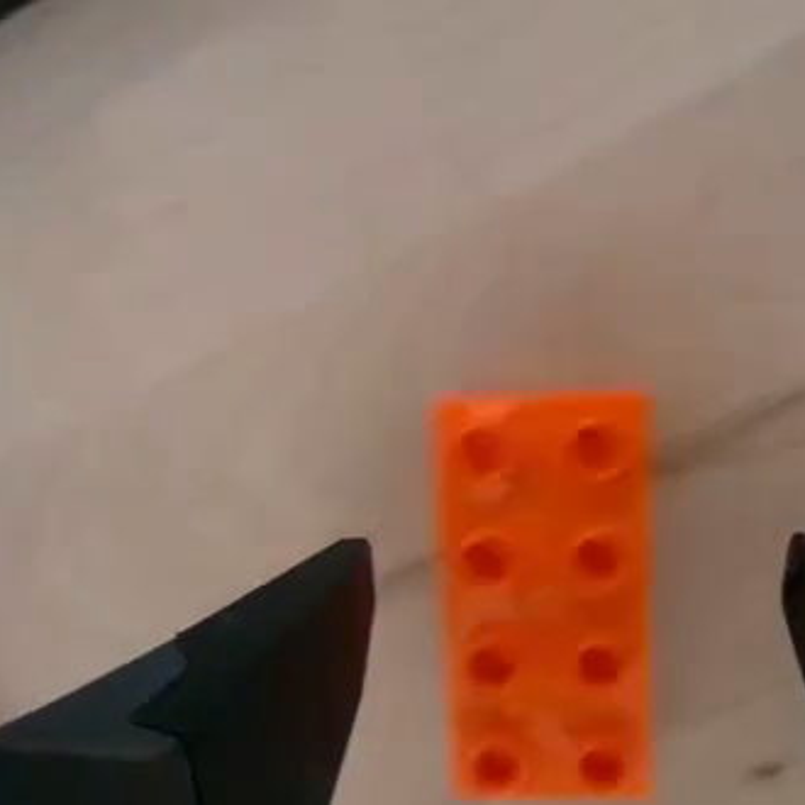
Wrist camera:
Based on the photo, the length of the orange block is estimated at 6.3 centimetres.
The scene depth at the orange block is 12.0 centimetres.
A gripper closing on the orange block needs an opening of about 3.1 centimetres.
